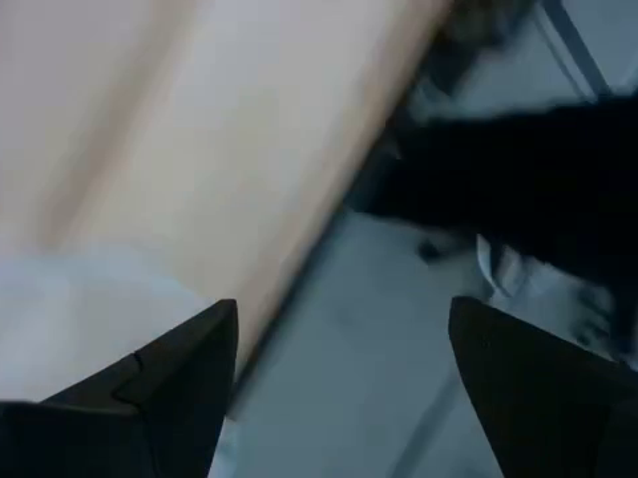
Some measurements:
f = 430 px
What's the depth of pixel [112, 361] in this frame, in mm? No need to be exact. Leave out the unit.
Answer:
251
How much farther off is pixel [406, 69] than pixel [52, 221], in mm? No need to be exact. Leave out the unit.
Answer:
81
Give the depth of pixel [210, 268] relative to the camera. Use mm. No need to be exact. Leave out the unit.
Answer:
266
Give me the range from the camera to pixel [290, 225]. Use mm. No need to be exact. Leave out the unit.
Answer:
285
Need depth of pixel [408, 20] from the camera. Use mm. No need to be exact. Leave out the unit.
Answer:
286
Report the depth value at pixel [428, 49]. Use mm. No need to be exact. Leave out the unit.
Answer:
300
